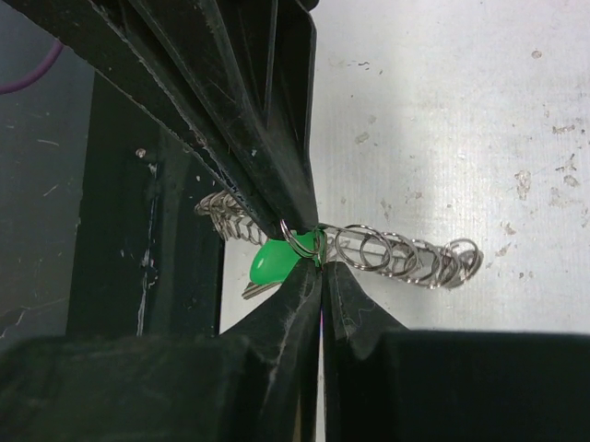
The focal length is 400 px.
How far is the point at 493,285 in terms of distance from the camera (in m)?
0.27

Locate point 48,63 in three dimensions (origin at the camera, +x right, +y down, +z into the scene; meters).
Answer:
(-0.217, -0.140, 0.369)

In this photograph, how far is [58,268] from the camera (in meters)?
0.36

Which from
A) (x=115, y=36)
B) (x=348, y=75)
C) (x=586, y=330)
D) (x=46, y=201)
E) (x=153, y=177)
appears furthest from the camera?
(x=46, y=201)

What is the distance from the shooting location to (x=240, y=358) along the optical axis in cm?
4.0

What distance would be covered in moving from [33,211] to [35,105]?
0.334 ft

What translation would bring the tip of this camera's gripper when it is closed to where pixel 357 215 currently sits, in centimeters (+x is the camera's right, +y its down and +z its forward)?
(3.8, -2.2, 15.4)

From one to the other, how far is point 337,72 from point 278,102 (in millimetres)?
210

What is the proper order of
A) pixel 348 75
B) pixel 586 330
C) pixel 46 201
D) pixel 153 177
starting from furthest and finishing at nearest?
pixel 46 201 > pixel 153 177 > pixel 348 75 > pixel 586 330

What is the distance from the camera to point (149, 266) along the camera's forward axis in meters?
0.34

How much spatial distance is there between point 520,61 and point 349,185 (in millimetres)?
160

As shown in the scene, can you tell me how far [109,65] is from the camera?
109mm

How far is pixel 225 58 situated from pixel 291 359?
75 millimetres

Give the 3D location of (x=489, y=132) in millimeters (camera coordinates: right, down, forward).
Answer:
(145, -66, 286)

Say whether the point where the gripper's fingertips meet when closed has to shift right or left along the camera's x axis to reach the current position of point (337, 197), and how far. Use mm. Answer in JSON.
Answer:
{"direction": "right", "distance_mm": 24}

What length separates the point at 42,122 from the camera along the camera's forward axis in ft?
1.28

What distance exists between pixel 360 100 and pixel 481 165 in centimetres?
10.6

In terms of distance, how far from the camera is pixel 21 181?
0.39m

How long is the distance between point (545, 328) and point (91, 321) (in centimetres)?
35.2

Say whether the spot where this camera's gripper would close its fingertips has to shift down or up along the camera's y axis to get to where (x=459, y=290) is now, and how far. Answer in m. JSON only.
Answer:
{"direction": "down", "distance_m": 0.032}

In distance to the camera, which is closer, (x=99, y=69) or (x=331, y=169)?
(x=99, y=69)

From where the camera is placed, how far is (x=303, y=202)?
12.7 cm

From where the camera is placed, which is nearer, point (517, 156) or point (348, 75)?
point (517, 156)

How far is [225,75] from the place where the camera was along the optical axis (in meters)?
0.10

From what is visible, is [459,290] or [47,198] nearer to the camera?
[459,290]

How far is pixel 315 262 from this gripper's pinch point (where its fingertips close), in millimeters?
12

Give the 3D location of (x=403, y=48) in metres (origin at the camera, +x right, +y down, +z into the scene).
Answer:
(0.087, -0.138, 0.312)
